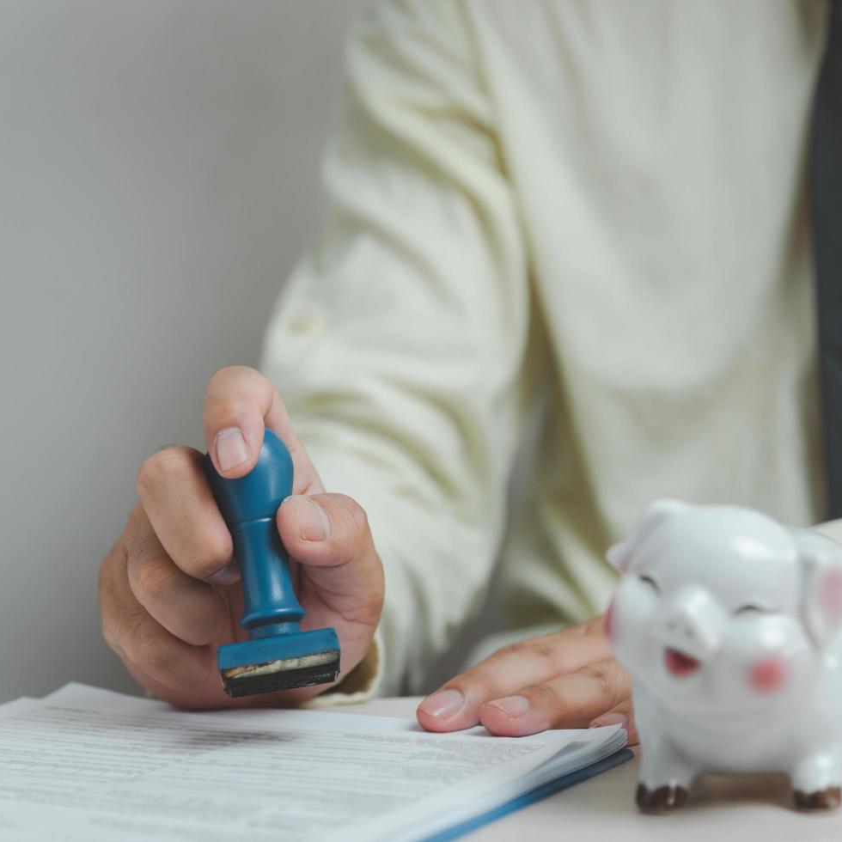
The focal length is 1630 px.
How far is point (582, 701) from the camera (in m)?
0.608
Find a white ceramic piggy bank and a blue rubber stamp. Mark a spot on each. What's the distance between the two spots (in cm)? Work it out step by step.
White ceramic piggy bank: pixel (751, 655), depth: about 44.6 cm
Blue rubber stamp: pixel (269, 583), depth: about 57.0 cm
Offset across the image: about 14.3 cm
Depth offset = 57.0 - 44.6 = 12.4 cm
Straight-line distance = sqrt(offset across the image^2 + depth offset^2) = sqrt(14.3^2 + 12.4^2) = 18.9 cm
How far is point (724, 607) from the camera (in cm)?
45.2
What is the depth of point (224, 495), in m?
0.590
